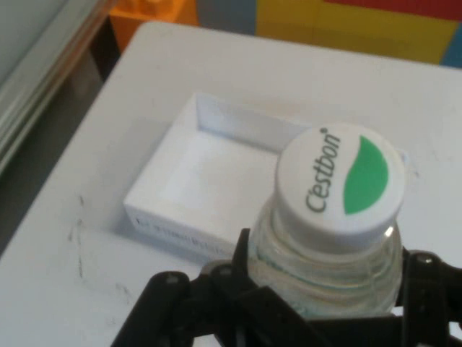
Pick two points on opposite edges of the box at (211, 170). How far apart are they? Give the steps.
True span ≈ 21.4 cm
Edge pixels: (171, 242), (248, 108)
Span in the image = √((248 − 171)² + (242 − 108)²) = 155 px
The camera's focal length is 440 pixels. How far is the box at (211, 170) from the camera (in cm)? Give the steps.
Distance from the camera = focal length × true span ÷ span in the image = 440 × 21.4 ÷ 155 = 60.7 cm
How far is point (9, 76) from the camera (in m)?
0.84
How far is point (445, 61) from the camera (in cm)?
103.8
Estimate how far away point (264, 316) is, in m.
0.10
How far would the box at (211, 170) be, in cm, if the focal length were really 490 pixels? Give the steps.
Distance from the camera = focal length × true span ÷ span in the image = 490 × 21.4 ÷ 155 = 67.7 cm
